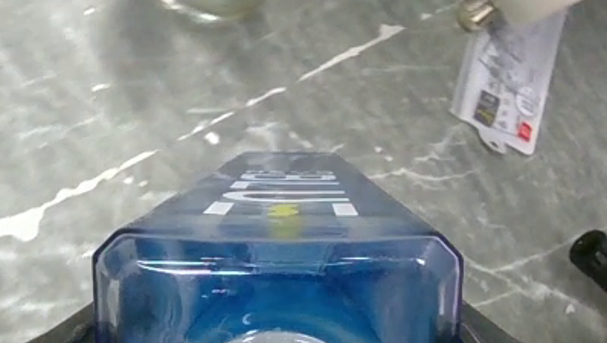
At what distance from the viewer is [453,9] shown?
53.0 cm

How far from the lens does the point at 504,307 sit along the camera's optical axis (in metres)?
0.494

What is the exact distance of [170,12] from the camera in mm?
434

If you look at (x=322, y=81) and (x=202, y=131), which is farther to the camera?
(x=322, y=81)

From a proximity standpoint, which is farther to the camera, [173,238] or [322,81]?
[322,81]

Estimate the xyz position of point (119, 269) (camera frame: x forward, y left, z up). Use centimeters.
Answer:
(10.4, 2.9, -1.5)

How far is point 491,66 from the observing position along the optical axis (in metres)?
0.528

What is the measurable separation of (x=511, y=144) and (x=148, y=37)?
0.286 metres

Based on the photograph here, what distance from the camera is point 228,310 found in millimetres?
104

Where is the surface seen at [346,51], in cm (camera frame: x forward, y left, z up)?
(48.3, -3.2, 8.6)

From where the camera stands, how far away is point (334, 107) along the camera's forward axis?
1.541 feet

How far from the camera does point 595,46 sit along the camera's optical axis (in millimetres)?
587

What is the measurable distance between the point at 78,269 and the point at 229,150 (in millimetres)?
119

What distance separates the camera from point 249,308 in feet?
0.341

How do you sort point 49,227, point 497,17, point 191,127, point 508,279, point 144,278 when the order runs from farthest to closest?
point 497,17 > point 508,279 > point 191,127 > point 49,227 > point 144,278

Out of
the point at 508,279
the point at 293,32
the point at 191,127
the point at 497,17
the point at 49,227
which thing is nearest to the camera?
the point at 49,227

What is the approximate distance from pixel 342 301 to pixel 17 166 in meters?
0.322

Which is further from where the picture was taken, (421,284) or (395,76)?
(395,76)

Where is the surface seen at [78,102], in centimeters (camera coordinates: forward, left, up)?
(39.9, 13.4, 4.0)

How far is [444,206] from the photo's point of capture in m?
0.491

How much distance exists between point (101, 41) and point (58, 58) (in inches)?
1.10

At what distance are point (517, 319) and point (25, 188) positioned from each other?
0.360 metres

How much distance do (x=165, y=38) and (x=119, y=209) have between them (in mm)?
114
